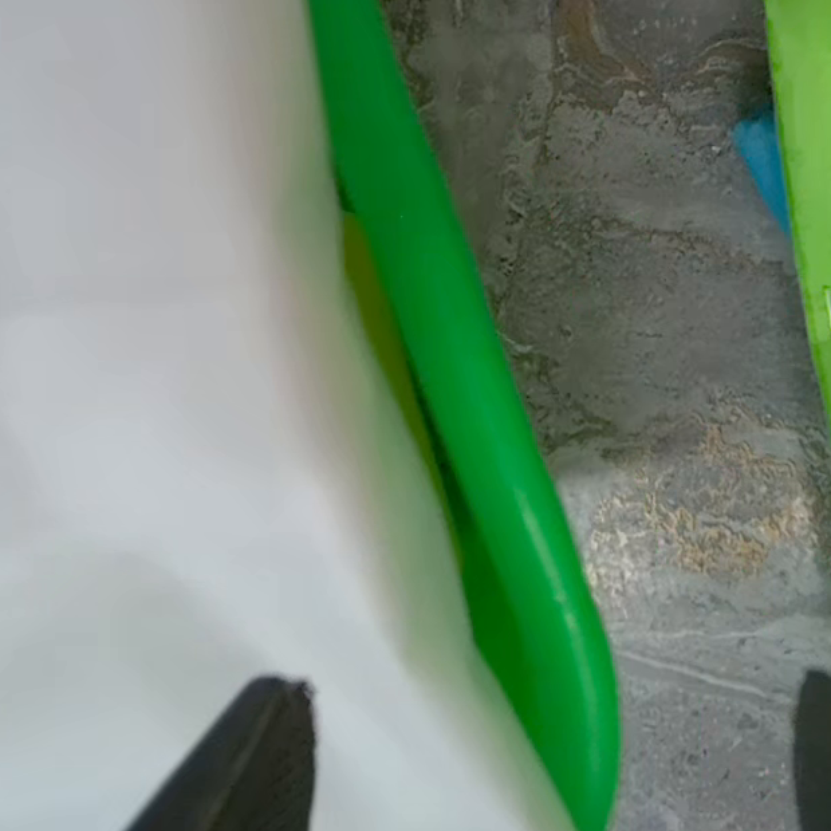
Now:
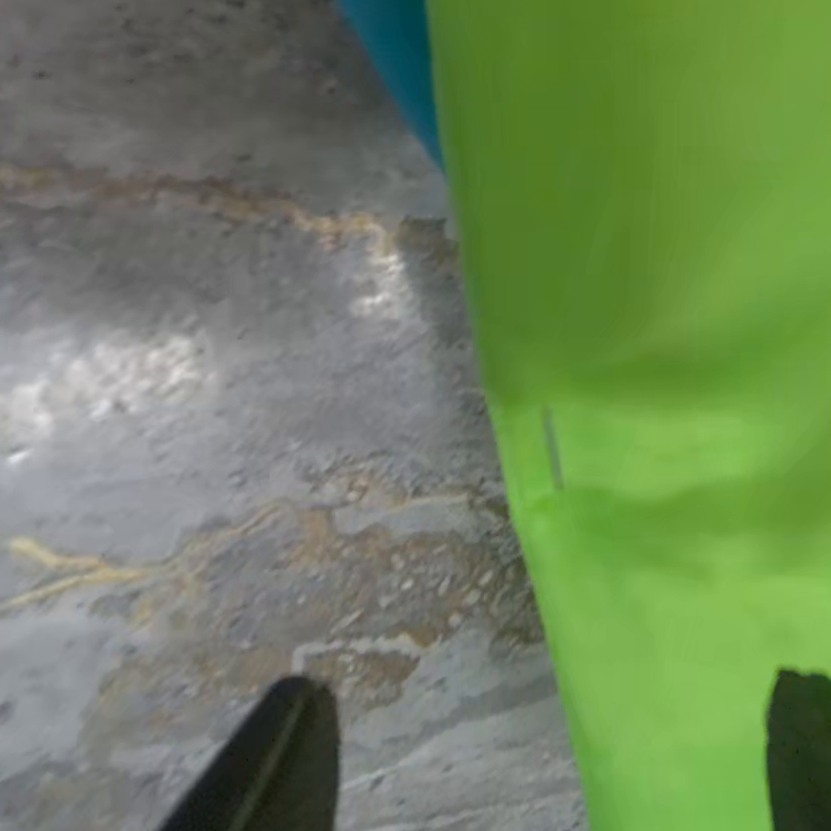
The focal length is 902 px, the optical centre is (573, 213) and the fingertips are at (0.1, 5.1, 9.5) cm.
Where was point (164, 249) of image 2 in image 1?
[651, 263]
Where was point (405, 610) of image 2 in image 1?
[761, 507]
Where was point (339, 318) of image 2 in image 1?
[729, 309]
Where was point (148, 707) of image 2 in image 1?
[620, 527]
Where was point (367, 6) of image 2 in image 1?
[748, 148]
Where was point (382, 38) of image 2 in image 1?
[753, 165]
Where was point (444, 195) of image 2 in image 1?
[782, 243]
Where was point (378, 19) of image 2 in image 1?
[752, 155]
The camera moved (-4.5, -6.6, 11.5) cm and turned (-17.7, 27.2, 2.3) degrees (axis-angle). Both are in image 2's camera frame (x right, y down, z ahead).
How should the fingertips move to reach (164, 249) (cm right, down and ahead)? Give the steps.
In image 1: (651, 263)
Lens distortion: small
Without the rotation = (651, 263) rotated by (17.7, -27.2, -2.3) degrees = (191, -28)
Parallax in y = -28 - 249 = -277 px
Pixels from centre = -28 - 213 = -241 px
Depth = (focal length × move down - pixels from centre × move ahead) / parallax = (902 × (-6.6) - (-241) × 11.5) / (-277) = (-5953.2 - (-2771.5)) / (-277) = -3181.7 / (-277) = 11.5 cm
Right of the camera = (x - centre x) × depth / focal length = (164 - 573) × 11.5 / 902 = -5.2 cm
Down from the camera = (y - centre y) × depth / focal length = (249 - 213) × 11.5 / 902 = 0.5 cm
From the fingertips = (right, down, depth) - fingertips = (-5.2, 0.5, 11.5) - (0.1, 5.1, 9.5) = (-5.3, -4.6, 2.0) cm
Between the fingers? no
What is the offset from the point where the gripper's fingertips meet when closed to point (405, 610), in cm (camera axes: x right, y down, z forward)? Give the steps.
In image 1: (761, 507)
Lens distortion: small
Without the rotation = (761, 507) rotated by (17.7, -27.2, -2.3) degrees = (328, 217)
Parallax in y = 217 - 610 = -393 px
Pixels from centre = 217 - 213 = 4 px
Depth = (focal length × move down - pixels from centre × move ahead) / parallax = (902 × (-6.6) - 4 × 11.5) / (-393) = (-5953.2 - 46) / (-393) = -5999.2 / (-393) = 15.3 cm
Right of the camera ≈ -2.9 cm
Down from the camera ≈ 6.3 cm
From the fingertips = (right, down, depth) - fingertips = (-2.9, 6.3, 15.3) - (0.1, 5.1, 9.5) = (-3.0, 1.2, 5.8) cm
Between the fingers? no
